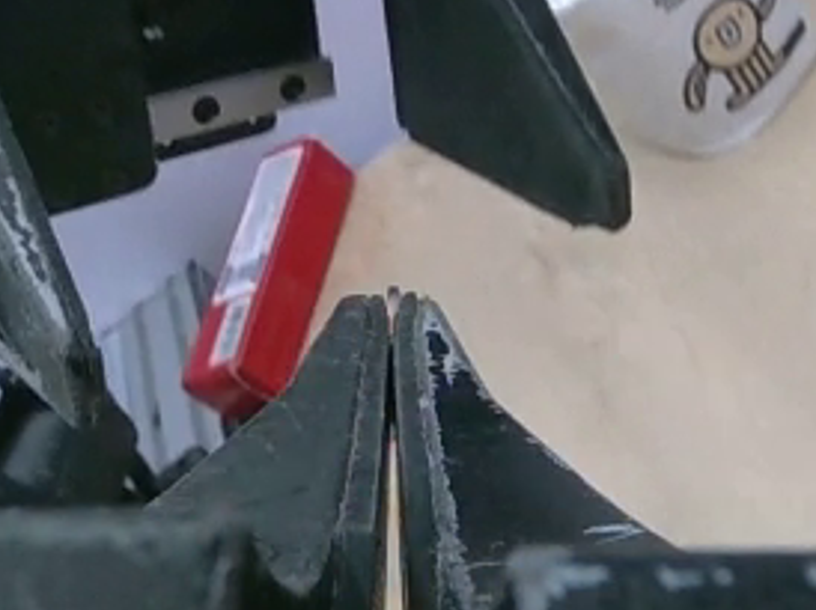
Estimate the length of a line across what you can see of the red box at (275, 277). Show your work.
Physical size ≈ 5.7 cm
Endpoints: (228, 259), (317, 293)
Size in the image = √((317 - 228)² + (293 - 259)²) = 95 px
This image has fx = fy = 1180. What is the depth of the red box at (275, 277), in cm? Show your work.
Depth = focal length × physical size / size in the image = 1180 × 5.7 / 95 = 70.8 cm
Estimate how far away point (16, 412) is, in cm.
49.2
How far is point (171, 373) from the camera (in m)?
0.74
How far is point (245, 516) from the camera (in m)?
0.08
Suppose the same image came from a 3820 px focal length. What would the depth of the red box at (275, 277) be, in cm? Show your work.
Depth = focal length × physical size / size in the image = 3820 × 5.7 / 95 = 229.2 cm
